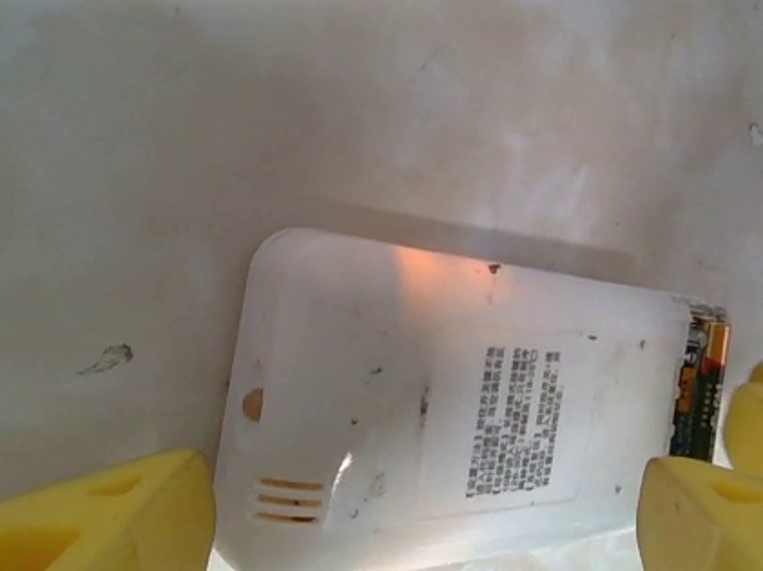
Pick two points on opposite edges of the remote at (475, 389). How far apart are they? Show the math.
Actual span ≈ 5.1 cm
Edge pixels: (445, 562), (497, 264)
Span in pixels = sqrt((497 - 445)^2 + (562 - 264)^2) = 303 px
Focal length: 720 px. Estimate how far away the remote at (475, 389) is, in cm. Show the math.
Depth = focal length * actual span / span in pixels = 720 * 5.1 / 303 = 12.1 cm
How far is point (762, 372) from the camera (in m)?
0.158
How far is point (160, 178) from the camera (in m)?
0.104
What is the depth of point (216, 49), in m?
0.108
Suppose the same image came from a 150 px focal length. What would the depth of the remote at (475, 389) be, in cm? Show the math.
Depth = focal length * actual span / span in pixels = 150 * 5.1 / 303 = 2.5 cm
